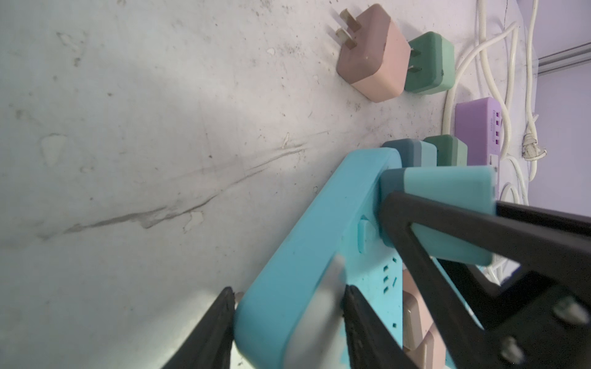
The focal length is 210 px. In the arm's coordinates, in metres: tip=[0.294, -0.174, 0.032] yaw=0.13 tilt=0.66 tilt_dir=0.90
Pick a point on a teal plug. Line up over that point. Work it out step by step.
Teal plug: pixel (452, 183)
Spot straight below the gripper: (290, 301)
Offset right in the image ~ 0.063 m
Offset up in the image ~ 0.049 m
Image right, in the arm's axes = (cos(yaw), sin(yaw)) = (cos(0.13), sin(0.13)) = (0.992, 0.130)
Image up, in the arm's axes = (-sin(yaw), cos(yaw)) = (-0.130, 0.992)
Move = offset right * image right + offset up * image up = 0.063 * (0.992, 0.130) + 0.049 * (-0.130, 0.992) = (0.056, 0.057) m
Goal = tip + move = (0.294, -0.174) + (0.056, 0.057) = (0.350, -0.117) m
Length of the move = sqrt(0.056**2 + 0.057**2) = 0.080 m
Lined up before moving (within 0.02 m)? 0.080 >= 0.02, so no
